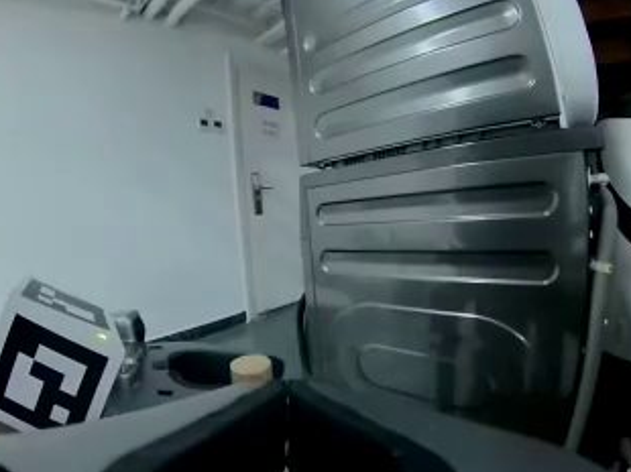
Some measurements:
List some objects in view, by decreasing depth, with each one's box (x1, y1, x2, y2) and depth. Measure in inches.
- white door: [234, 61, 303, 317]; 91.8 in
- beige cylindrical object: [230, 354, 273, 385]; 8.3 in

